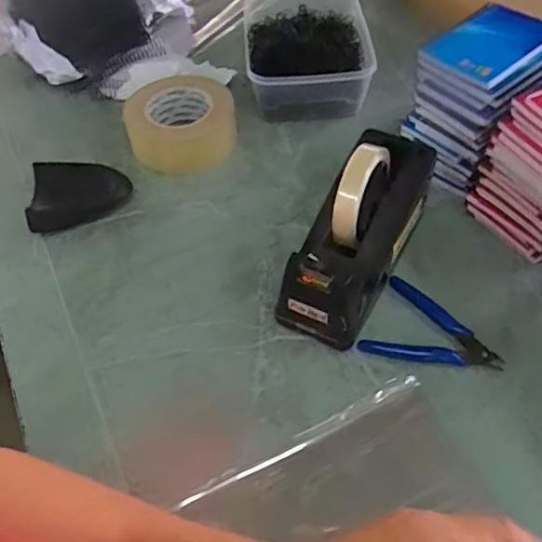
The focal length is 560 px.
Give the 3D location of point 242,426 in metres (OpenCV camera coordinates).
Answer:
(-0.024, 0.131, 0.471)

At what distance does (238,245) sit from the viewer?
605mm

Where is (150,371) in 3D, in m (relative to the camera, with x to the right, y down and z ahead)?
(-0.110, 0.091, 0.512)

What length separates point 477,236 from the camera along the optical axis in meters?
0.605

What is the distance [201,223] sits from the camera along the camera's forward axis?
62.2 cm

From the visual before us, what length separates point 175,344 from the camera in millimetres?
526

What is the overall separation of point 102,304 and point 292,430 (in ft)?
0.737

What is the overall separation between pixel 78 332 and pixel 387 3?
774mm

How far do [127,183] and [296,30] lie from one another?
298 mm

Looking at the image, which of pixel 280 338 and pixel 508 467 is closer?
pixel 508 467

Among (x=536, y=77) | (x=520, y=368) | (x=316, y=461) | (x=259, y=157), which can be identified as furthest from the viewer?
(x=259, y=157)

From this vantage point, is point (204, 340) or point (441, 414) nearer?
point (441, 414)

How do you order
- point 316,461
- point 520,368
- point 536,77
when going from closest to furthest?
point 316,461 → point 520,368 → point 536,77

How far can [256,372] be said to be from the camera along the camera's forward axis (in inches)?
19.89

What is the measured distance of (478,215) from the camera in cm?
61.0

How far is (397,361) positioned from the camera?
0.502 m

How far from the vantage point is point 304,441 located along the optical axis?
45.0 centimetres

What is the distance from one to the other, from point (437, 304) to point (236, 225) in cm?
23.0

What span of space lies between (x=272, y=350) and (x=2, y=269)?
0.304m

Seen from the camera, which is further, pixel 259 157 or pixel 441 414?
pixel 259 157

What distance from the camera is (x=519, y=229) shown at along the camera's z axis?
577 mm

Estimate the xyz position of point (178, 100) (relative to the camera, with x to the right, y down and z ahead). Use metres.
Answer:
(-0.119, -0.219, 0.717)

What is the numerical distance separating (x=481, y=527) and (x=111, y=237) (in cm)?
46.6
